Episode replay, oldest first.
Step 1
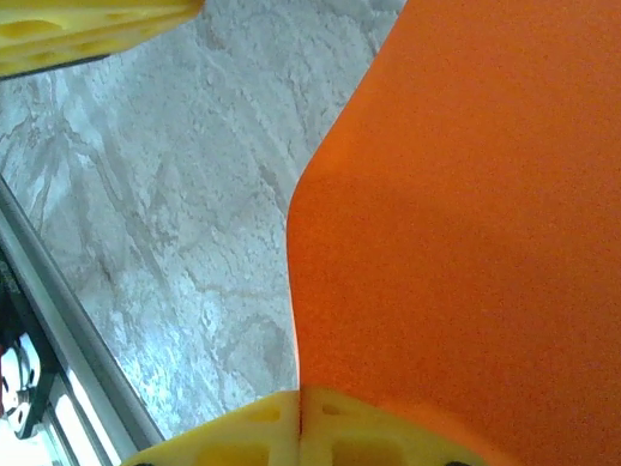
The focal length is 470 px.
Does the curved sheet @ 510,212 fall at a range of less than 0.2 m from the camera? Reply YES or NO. YES
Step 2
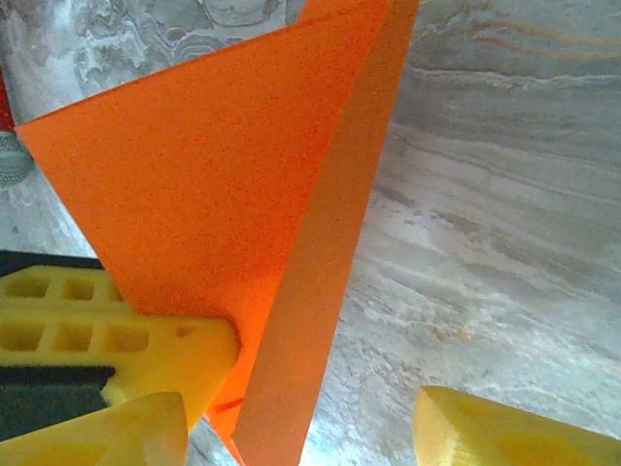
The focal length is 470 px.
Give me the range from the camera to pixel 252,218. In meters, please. 0.11 m
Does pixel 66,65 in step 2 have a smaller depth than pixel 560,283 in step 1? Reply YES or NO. NO
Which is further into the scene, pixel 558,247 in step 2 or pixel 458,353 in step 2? pixel 458,353 in step 2
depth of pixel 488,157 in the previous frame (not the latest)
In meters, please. 0.12 m
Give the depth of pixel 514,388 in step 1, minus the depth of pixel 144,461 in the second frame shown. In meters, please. 0.04 m
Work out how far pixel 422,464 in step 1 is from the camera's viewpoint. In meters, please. 0.06 m
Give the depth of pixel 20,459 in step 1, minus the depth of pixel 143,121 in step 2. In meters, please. 0.23 m
